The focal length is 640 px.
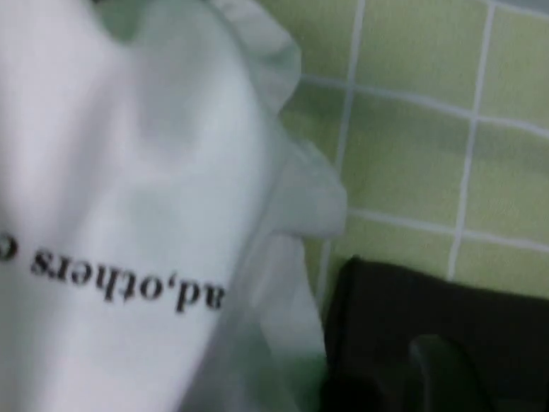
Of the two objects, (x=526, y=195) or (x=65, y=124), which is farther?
(x=526, y=195)

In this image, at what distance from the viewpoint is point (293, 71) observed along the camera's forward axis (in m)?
0.159

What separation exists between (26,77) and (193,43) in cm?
2.9

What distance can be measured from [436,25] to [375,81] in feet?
0.102

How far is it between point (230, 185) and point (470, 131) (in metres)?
0.142

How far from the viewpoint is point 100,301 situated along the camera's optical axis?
9.2cm

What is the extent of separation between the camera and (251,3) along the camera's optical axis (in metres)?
0.158

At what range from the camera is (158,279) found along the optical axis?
9.5 cm

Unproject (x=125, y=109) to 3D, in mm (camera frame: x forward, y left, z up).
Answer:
(96, 22, 14)

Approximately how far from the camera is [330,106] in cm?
20.7

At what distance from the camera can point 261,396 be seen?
12.4 cm

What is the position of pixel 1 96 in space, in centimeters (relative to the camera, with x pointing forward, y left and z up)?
(9.0, 3.8, 1.5)

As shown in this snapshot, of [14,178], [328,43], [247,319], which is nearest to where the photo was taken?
[14,178]

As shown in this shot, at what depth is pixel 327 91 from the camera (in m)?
0.207

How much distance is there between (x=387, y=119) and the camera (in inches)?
8.36

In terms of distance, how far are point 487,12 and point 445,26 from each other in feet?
0.059

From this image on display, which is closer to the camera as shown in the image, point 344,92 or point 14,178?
point 14,178

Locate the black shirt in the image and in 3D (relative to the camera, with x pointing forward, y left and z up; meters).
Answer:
(479, 314), at (0.212, -0.068, -0.036)
